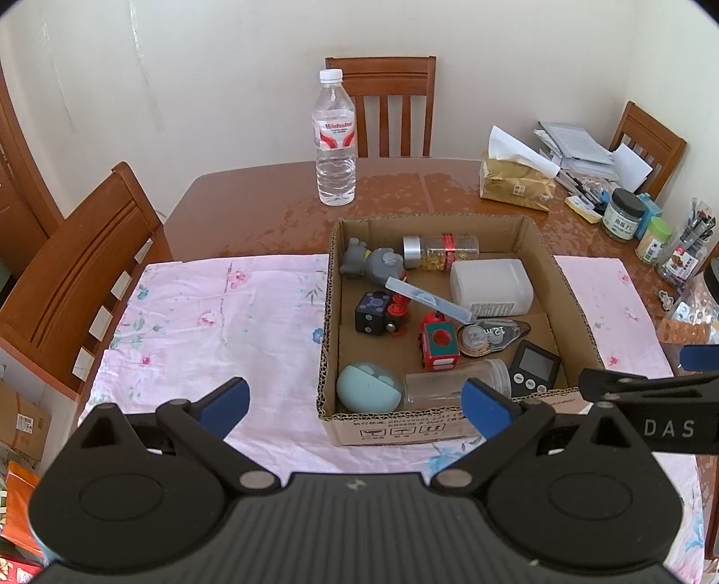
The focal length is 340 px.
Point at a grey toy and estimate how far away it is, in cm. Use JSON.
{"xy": [380, 264], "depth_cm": 35.8}
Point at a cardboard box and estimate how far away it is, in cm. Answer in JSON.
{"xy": [560, 329], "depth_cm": 31.5}
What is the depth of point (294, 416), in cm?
31.0
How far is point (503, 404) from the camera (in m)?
0.10
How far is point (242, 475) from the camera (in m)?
0.06
